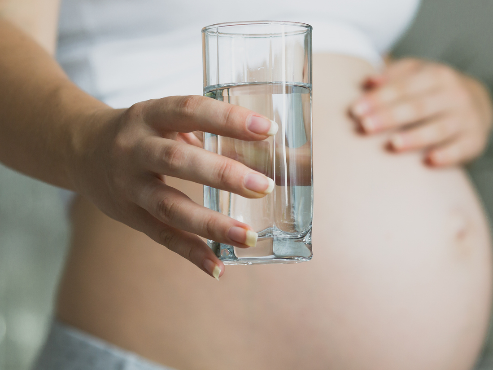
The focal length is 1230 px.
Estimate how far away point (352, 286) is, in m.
1.02
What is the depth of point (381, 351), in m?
1.03
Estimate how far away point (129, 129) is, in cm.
63.9
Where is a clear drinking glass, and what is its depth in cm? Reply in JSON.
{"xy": [281, 156], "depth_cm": 69.6}
